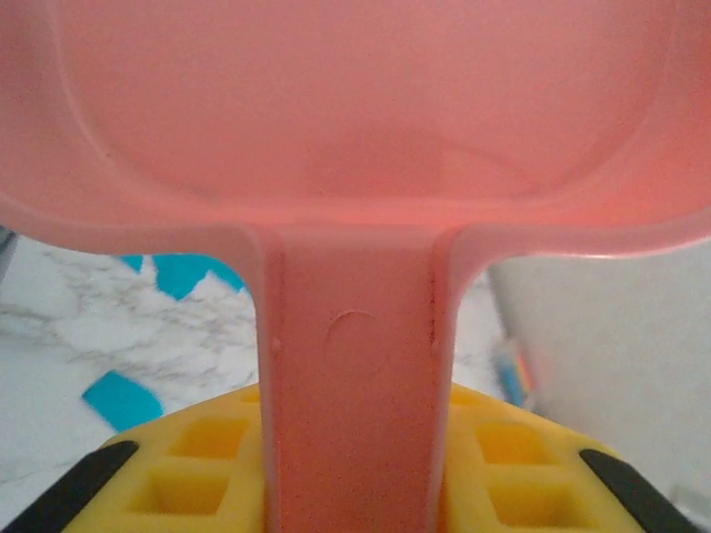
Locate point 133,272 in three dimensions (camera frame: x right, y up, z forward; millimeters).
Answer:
(-198, -7, 389)

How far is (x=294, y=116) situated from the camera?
8.4 centimetres

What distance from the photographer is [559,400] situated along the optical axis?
0.769m

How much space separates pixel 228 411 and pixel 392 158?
55 millimetres

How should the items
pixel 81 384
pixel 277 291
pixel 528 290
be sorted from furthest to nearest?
pixel 528 290 > pixel 81 384 > pixel 277 291

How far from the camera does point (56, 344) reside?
0.332m

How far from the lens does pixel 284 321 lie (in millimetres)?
56

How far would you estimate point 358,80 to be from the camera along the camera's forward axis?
83 mm

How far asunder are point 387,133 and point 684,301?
742 mm

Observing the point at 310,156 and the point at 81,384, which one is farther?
the point at 81,384

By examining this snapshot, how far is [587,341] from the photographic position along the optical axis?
73.7 centimetres

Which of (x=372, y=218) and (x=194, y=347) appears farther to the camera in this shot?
(x=194, y=347)

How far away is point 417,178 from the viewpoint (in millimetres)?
86

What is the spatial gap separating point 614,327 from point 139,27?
794mm

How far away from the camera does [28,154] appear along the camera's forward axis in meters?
0.071

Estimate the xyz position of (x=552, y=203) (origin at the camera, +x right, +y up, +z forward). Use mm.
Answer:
(38, 12, 83)

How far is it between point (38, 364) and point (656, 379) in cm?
78.9

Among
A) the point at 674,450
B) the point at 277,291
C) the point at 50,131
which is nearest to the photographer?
the point at 277,291

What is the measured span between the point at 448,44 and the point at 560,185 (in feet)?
0.114

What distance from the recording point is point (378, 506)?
6.0cm

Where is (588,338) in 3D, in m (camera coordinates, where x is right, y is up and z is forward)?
(0.399, -0.125, 0.735)

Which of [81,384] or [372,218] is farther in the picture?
[81,384]

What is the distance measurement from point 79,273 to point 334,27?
14.14 inches
